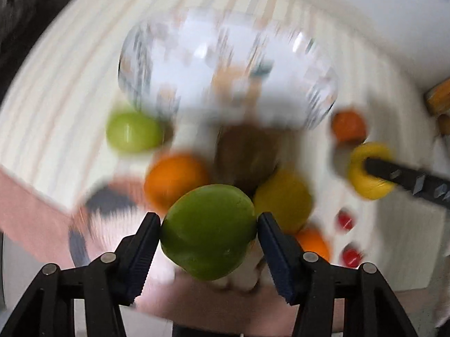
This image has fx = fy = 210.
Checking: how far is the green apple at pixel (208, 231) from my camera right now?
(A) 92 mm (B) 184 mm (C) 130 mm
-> A
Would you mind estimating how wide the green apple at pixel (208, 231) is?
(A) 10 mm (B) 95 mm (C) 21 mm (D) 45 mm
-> D
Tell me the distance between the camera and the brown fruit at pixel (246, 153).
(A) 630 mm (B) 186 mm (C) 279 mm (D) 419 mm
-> B
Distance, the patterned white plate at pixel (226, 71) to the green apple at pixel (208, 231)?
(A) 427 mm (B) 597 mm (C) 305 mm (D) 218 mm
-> D
